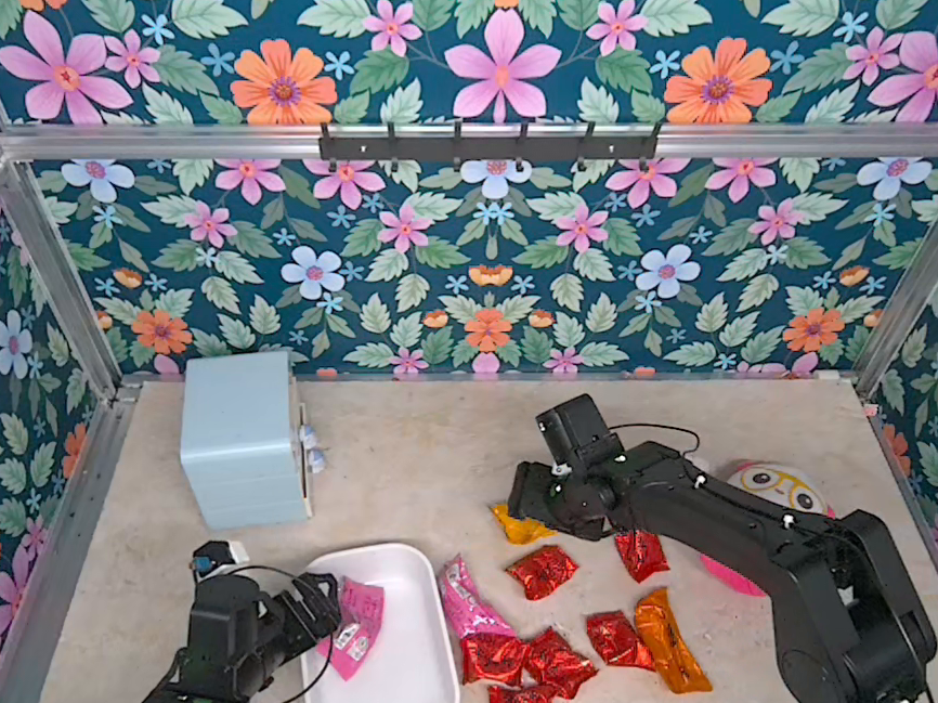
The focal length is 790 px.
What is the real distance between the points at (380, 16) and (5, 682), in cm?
89.6
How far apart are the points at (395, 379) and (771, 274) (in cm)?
57.2
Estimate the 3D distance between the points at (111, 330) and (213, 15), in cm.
51.9
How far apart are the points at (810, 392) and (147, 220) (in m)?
1.00
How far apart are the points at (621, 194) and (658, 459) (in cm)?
45.4
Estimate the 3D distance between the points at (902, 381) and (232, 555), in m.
0.99
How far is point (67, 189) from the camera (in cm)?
101.5
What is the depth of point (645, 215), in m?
1.05
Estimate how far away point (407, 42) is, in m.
0.88
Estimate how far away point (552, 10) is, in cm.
84.7
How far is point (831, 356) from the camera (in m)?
1.25
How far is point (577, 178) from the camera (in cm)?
101.5
